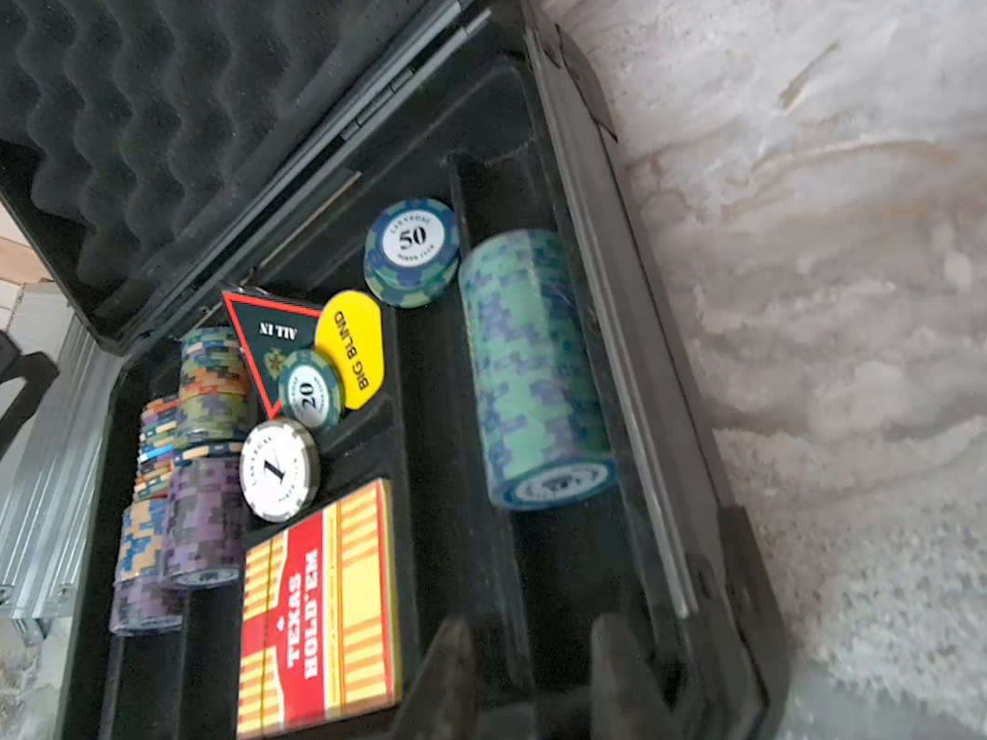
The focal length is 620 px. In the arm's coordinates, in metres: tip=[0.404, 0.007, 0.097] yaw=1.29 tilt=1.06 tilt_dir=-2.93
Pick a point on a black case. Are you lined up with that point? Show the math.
Black case: at (470, 122)
Where the gripper would land if lowered vertically: (761, 634)
Error right in the image: about -0.079 m
Error up in the image: about 0.165 m
Image right, in the arm's axes = (cos(yaw), sin(yaw)) = (cos(1.29), sin(1.29)) = (0.277, 0.961)
Image up, in the arm's axes = (-sin(yaw), cos(yaw)) = (-0.961, 0.277)
Move = error right * image right + error up * image up = -0.079 * (0.277, 0.961) + 0.165 * (-0.961, 0.277) = (-0.180, -0.030) m
Goal = tip + move = (0.404, 0.007) + (-0.180, -0.030) = (0.224, -0.023) m
Length of the move = sqrt((-0.180)^2 + (-0.030)^2) = 0.182 m
Lined up (within 0.02 m)? 0.182 >= 0.02, so no
